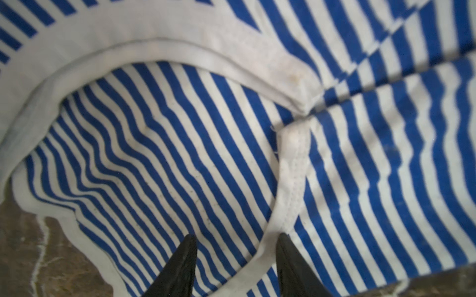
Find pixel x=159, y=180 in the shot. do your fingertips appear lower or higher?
lower
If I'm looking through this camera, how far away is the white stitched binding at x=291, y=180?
8.0 centimeters
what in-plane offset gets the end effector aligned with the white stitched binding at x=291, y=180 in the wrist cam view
right: 2.7 centimeters; up: 3.9 centimeters
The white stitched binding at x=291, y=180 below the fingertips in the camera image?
no
